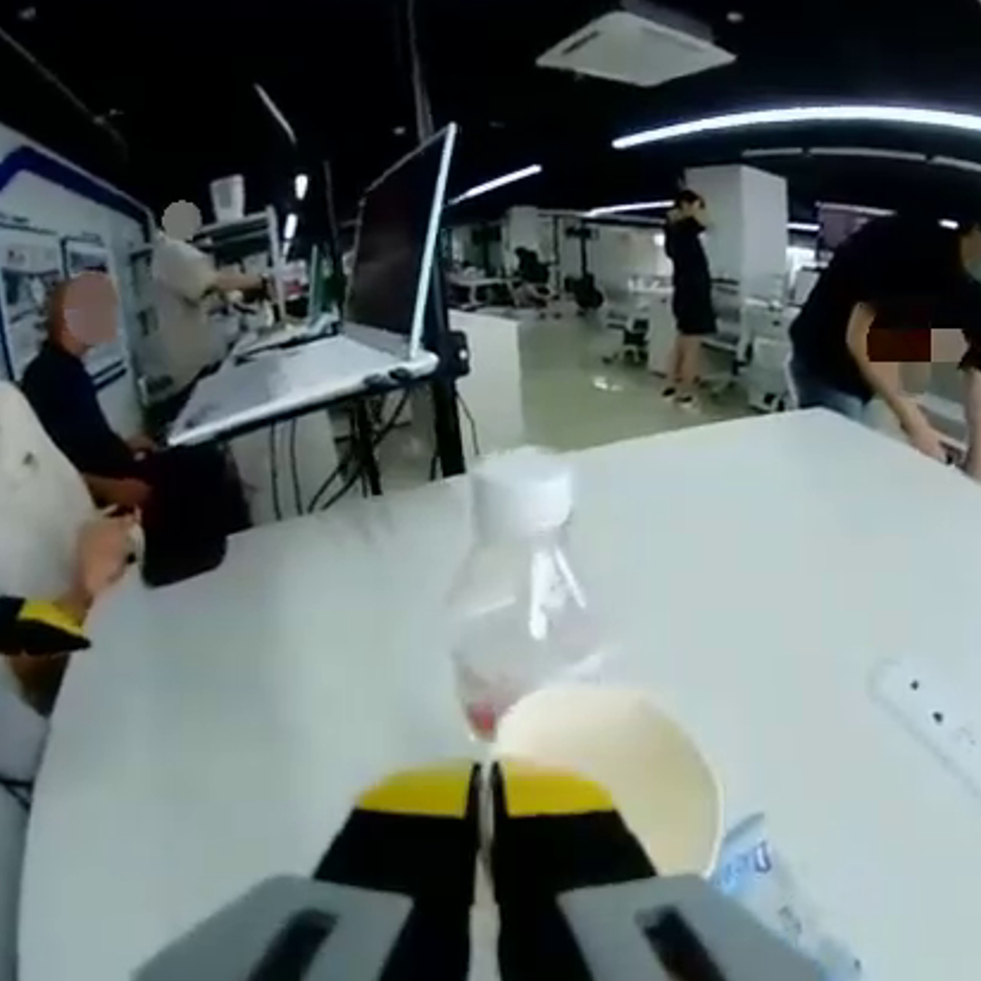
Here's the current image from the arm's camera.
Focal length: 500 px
Measured from the camera, the white cap at (525, 491) is 0.15 m away.
A grasp on the white cap at (525, 491) requires a jaw opening of about 0.03 m.
Measured in 3D, the distance from the bottle at (525, 634) to the white cap at (525, 491) is 0.05 m.
